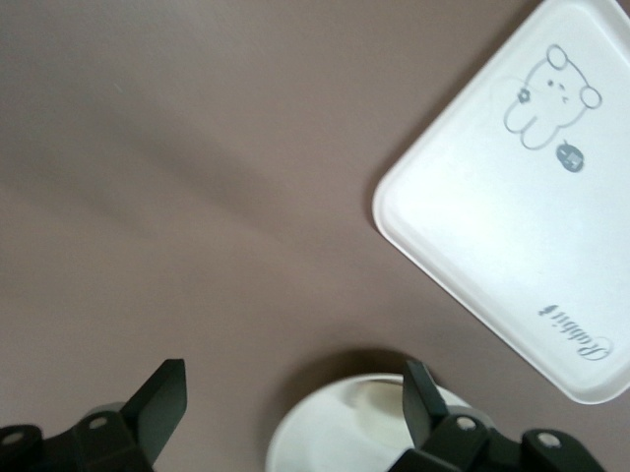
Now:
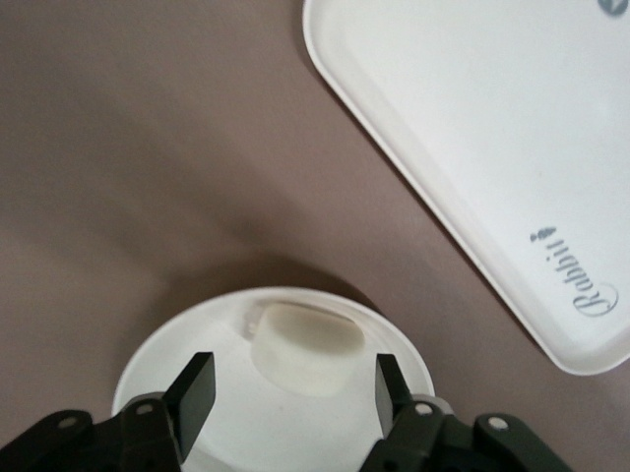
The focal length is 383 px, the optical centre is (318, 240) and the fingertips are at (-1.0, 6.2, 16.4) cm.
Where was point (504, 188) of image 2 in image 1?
[515, 285]
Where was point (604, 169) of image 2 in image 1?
[586, 263]
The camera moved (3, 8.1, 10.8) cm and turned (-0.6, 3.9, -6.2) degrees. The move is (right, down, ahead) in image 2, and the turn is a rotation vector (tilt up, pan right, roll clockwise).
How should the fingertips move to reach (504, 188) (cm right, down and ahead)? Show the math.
Same point in image 1: (515, 285)
Lens distortion: small
Corrected for the turn = (515, 285) rotated by (0.6, -3.9, 6.2) degrees = (477, 299)
Parallax in y = 299 - 188 = 111 px
Pixels from centre = 299 - 240 = 59 px
Depth = (focal length * move down - pixels from centre * move ahead) / parallax = (383 * 8.1 - 59 * 10.8) / 111 = (3102.3 - 637.2) / 111 = 2465.1 / 111 = 22.2 cm
Right of the camera = (x - centre x) * depth / focal length = (504 - 318) * 22.2 / 383 = 10.8 cm
Down from the camera = (y - centre y) * depth / focal length = (188 - 240) * 22.2 / 383 = -3.0 cm
Offset = (right, down, depth) - fingertips = (10.8, -3.0, 22.2) - (-1.0, 6.2, 16.4) = (11.8, -9.2, 5.8) cm
Is that point where the fingertips would close? no
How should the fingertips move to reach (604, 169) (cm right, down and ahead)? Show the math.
Same point in image 1: (586, 263)
Lens distortion: small
Corrected for the turn = (586, 263) rotated by (0.6, -3.9, 6.2) degrees = (545, 284)
Parallax in y = 284 - 169 = 115 px
Pixels from centre = 284 - 240 = 44 px
Depth = (focal length * move down - pixels from centre * move ahead) / parallax = (383 * 8.1 - 44 * 10.8) / 115 = (3102.3 - 475.2) / 115 = 2627.1 / 115 = 22.8 cm
Right of the camera: about 17.3 cm
Down from the camera: about -4.3 cm
Offset = (right, down, depth) - fingertips = (17.3, -4.3, 22.8) - (-1.0, 6.2, 16.4) = (18.3, -10.5, 6.4) cm
Is that point where the fingertips would close? no
